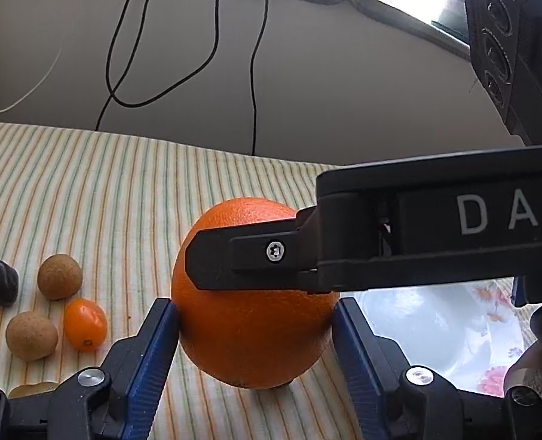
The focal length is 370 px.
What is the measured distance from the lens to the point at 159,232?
24.5 centimetres

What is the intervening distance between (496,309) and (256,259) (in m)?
0.26

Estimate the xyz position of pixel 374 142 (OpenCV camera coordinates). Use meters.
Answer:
(0.167, -0.123, 0.567)

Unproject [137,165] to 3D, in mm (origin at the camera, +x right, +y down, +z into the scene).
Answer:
(-112, -45, 291)

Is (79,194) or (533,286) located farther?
(79,194)

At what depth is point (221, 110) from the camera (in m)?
0.47

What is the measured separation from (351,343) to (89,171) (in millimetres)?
252

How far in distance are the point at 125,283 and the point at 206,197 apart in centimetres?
10.9

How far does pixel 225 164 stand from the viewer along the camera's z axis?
1.099ft

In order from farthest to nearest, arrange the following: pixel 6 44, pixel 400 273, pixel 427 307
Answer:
pixel 6 44 → pixel 427 307 → pixel 400 273

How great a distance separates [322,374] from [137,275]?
125 millimetres

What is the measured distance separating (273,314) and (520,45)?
109mm

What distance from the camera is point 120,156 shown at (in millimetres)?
294

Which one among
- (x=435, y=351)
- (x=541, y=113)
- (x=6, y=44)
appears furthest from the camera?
(x=6, y=44)

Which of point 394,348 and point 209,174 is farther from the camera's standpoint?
point 209,174

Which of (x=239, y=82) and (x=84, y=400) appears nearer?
(x=84, y=400)

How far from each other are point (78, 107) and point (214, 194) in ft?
0.81

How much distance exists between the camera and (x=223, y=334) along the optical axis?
108 mm

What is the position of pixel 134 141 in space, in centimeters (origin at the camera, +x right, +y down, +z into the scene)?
(-12.5, -7.2, 31.7)

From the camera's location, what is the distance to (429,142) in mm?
593

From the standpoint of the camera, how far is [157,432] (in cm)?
14.3

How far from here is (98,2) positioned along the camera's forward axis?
0.34m

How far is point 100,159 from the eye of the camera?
28.4 cm
